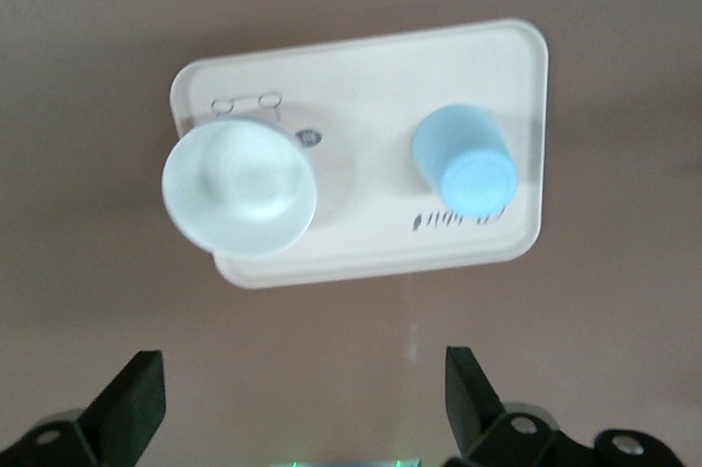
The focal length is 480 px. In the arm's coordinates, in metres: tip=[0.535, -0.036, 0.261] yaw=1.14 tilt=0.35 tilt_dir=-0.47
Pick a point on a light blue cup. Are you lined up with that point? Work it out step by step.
Light blue cup: pixel (462, 159)
Where the gripper would land: (328, 118)
Offset right in the picture ≈ 0.095 m
Offset up in the picture ≈ -0.004 m
Picture right, in the arm's axes = (cos(yaw), sin(yaw)) = (cos(1.14), sin(1.14)) = (0.418, 0.909)
Picture up, in the arm's axes = (-sin(yaw), cos(yaw)) = (-0.909, 0.418)
Move = offset right · picture right + offset up · picture up = 0.095 · (0.418, 0.909) + (-0.004) · (-0.909, 0.418) = (0.043, 0.085) m
Goal = tip + move = (0.535, -0.036) + (0.043, 0.085) = (0.578, 0.049) m
Distance to move = √(0.043² + 0.085²) = 0.095 m
Lined up (within 0.02 m)? 0.095 ≥ 0.02, so no
